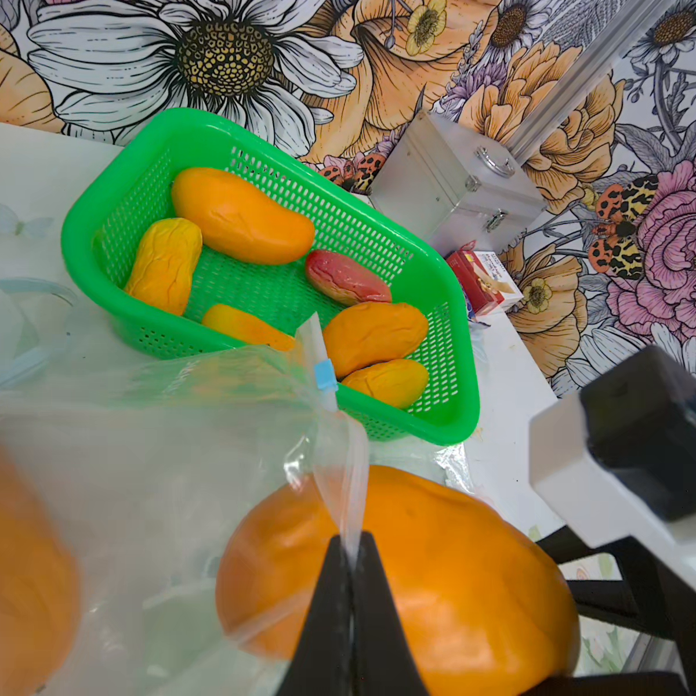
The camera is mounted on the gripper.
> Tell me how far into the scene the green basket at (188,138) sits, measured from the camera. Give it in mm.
It's about 385mm away.
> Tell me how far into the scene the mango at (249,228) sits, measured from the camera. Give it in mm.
It's about 409mm away.
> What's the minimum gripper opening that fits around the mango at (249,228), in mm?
Close to 76mm.
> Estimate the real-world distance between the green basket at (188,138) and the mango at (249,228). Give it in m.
I'd say 0.096m.
